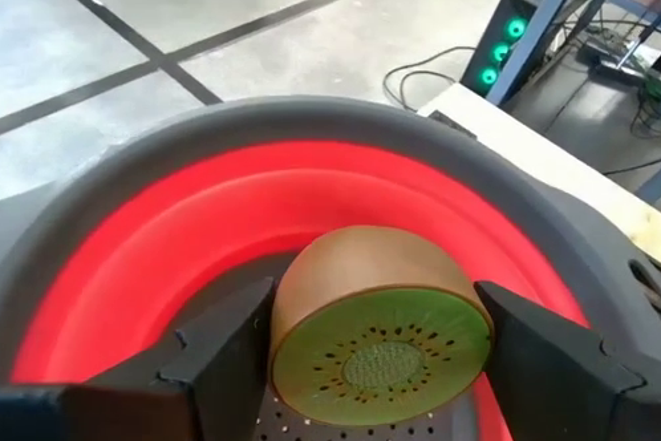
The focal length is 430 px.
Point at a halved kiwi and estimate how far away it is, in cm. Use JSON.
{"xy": [373, 328], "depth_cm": 8.2}
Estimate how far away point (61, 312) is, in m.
0.123
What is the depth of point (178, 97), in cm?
166.6
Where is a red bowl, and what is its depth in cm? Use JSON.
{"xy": [121, 255], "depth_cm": 14.2}
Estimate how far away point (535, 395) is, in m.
0.077
